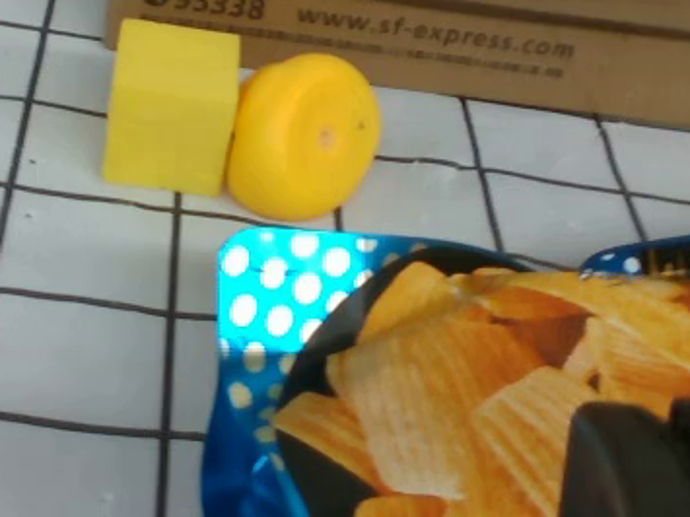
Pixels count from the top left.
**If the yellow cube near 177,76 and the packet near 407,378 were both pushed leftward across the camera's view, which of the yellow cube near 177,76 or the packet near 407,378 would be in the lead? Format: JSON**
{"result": "the yellow cube"}

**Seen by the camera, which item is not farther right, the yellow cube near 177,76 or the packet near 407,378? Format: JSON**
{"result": "the yellow cube"}

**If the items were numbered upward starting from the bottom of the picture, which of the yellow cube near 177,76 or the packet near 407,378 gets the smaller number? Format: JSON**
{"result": "the packet"}

